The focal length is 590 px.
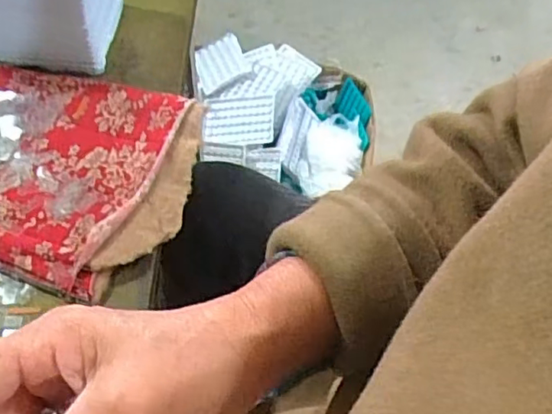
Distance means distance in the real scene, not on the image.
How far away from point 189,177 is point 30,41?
0.178 metres

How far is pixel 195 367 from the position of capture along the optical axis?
0.225 meters

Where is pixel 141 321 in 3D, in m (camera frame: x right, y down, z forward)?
(-0.054, 0.046, 0.236)

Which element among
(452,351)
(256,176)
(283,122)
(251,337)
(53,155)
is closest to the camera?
(452,351)

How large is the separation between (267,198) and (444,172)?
25.2cm

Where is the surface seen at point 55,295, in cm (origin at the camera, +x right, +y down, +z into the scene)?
(-14.5, 5.8, 38.7)

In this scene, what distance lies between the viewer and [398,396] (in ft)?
0.715

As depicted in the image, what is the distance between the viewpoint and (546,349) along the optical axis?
0.584ft

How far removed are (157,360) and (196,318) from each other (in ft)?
0.086

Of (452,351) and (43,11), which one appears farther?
(43,11)

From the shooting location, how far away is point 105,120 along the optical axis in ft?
1.476

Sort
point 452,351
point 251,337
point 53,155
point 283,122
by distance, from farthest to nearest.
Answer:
point 283,122 > point 53,155 > point 251,337 > point 452,351

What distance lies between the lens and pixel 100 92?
0.461 metres

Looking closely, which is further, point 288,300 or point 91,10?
point 91,10

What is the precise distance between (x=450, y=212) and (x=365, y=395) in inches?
4.24

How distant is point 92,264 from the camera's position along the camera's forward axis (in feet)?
1.273

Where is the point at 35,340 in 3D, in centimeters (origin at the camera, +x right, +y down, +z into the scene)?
(-9.3, 5.2, 22.7)

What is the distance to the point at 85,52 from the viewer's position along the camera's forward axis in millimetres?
477

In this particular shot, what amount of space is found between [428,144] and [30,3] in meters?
0.319

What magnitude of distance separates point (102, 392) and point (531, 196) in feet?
0.541

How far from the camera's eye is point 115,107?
0.454 meters

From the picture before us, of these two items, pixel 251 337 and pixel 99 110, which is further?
pixel 99 110

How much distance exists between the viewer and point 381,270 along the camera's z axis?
0.872 feet
